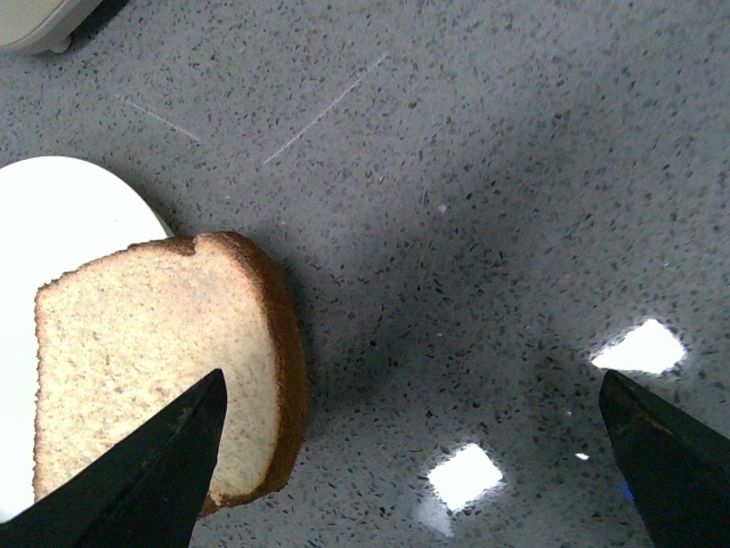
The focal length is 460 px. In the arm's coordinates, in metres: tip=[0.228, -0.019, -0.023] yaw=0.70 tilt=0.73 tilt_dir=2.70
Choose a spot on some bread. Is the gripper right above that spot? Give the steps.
Bread: pixel (160, 364)
Going straight down, the gripper lands at: (450, 365)
Offset right in the image ≈ -0.094 m
Offset up in the image ≈ -0.002 m
Image right, in the arm's axes = (cos(yaw), sin(yaw)) = (cos(0.70), sin(0.70)) = (0.765, 0.644)
Image up, in the arm's axes = (-sin(yaw), cos(yaw)) = (-0.644, 0.765)
Move = offset right × image right + offset up × image up = -0.094 × (0.765, 0.644) + (-0.002) × (-0.644, 0.765) = (-0.071, -0.062) m
New position = tip + move = (0.228, -0.019) + (-0.071, -0.062) = (0.157, -0.081) m
Distance to move = √((-0.071)² + (-0.062)²) = 0.094 m
Lined up (within 0.02 m)? 0.094 ≥ 0.02, so no
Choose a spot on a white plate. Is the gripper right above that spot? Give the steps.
White plate: pixel (45, 216)
Going straight down, the gripper lands at: (450, 365)
Offset right in the image ≈ -0.191 m
Offset up in the image ≈ 0.064 m
Image right, in the arm's axes = (cos(yaw), sin(yaw)) = (cos(0.70), sin(0.70)) = (0.765, 0.644)
Image up, in the arm's axes = (-sin(yaw), cos(yaw)) = (-0.644, 0.765)
Move = offset right × image right + offset up × image up = -0.191 × (0.765, 0.644) + 0.064 × (-0.644, 0.765) = (-0.187, -0.074) m
New position = tip + move = (0.228, -0.019) + (-0.187, -0.074) = (0.041, -0.093) m
Distance to move = √((-0.187)² + (-0.074)²) = 0.201 m
Lined up (within 0.02 m)? 0.201 ≥ 0.02, so no
